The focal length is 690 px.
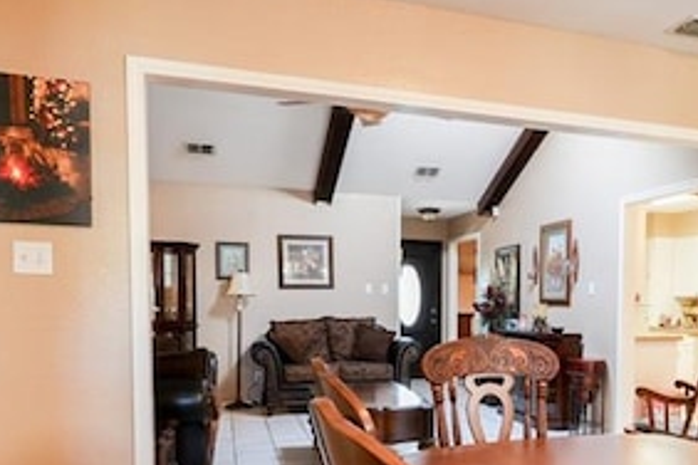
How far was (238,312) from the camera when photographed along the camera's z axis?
8068mm

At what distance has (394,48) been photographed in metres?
3.02

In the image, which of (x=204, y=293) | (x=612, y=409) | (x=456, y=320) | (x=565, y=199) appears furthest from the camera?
(x=456, y=320)

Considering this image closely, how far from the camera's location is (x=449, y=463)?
71.1 inches

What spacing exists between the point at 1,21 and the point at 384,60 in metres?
1.30

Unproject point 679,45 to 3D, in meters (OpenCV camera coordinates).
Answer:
(1.58, -0.90, 3.20)

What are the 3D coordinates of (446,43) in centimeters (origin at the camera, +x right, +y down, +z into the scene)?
(44, -79, 307)

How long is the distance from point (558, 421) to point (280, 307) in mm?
3600

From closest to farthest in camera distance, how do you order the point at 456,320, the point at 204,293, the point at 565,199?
the point at 565,199 → the point at 204,293 → the point at 456,320

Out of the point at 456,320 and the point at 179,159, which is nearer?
the point at 179,159

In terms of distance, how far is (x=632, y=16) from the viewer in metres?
2.93

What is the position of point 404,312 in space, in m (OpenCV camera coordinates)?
(0.90, 1.25, 10.64)

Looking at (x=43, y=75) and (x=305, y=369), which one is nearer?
(x=43, y=75)

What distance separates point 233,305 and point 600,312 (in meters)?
4.11

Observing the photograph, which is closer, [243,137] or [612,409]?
[612,409]

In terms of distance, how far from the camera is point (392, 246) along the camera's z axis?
8468 millimetres

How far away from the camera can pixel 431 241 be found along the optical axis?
10.7 metres

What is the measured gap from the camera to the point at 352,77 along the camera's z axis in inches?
117

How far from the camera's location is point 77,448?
2630mm

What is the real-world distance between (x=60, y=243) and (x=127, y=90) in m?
0.59

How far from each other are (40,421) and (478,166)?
18.8 ft

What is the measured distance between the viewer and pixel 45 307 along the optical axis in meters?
2.66

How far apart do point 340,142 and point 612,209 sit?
2782mm
